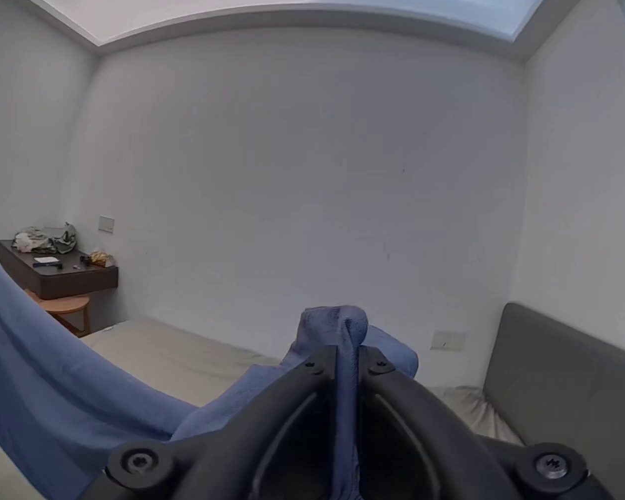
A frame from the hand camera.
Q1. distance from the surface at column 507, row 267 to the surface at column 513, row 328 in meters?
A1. 0.318m

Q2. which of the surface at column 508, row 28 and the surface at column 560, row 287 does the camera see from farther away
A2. the surface at column 508, row 28

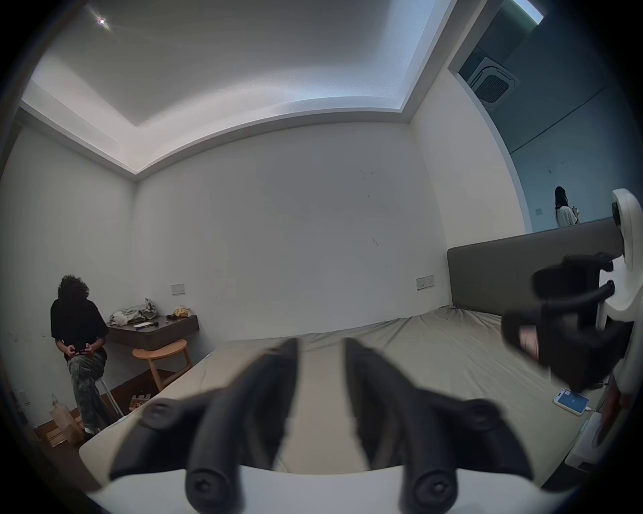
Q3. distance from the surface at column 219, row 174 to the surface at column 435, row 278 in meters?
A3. 2.153m

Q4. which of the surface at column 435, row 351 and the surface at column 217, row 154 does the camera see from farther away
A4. the surface at column 217, row 154

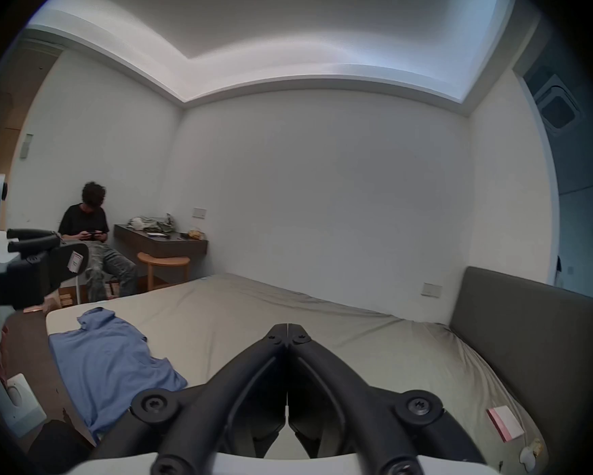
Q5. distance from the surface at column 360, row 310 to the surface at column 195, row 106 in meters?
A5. 2.883m

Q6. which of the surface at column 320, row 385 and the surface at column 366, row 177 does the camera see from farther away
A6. the surface at column 366, row 177

